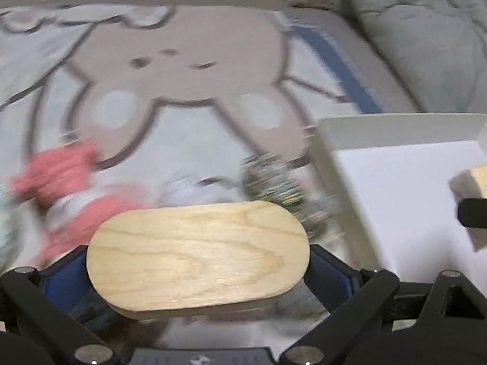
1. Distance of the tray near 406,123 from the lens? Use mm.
373 mm
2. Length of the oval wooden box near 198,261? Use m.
0.082 m
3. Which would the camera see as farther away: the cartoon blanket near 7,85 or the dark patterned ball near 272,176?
the cartoon blanket
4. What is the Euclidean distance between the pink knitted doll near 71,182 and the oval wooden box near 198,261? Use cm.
18.4 cm
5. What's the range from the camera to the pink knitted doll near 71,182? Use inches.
10.8 in
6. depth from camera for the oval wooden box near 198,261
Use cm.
12.3 cm
